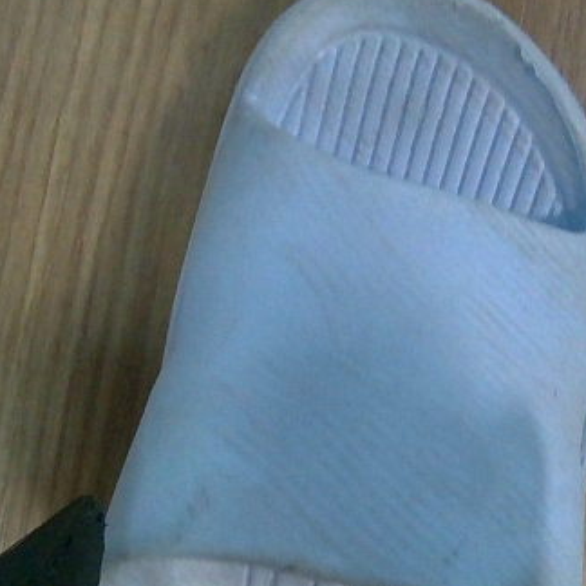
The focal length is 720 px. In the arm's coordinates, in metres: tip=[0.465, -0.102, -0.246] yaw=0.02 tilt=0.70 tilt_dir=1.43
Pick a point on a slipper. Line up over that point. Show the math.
Slipper: at (290, 433)
Spot straight below the gripper: (381, 517)
Error right in the image ≈ -0.015 m
Error up in the image ≈ 0.013 m
Image right, in the arm's axes = (cos(yaw), sin(yaw)) = (cos(0.02), sin(0.02)) = (1.000, 0.020)
Image up, in the arm's axes = (-sin(yaw), cos(yaw)) = (-0.020, 1.000)
Move = error right * image right + error up * image up = -0.015 * (1.000, 0.020) + 0.013 * (-0.020, 1.000) = (-0.015, 0.013) m
Goal = tip + move = (0.465, -0.102) + (-0.015, 0.013) = (0.450, -0.089) m
Length of the move = sqrt((-0.015)^2 + 0.013^2) = 0.01985 m
Lined up before moving (within 0.02 m)? 0.01985 < 0.02, so yes
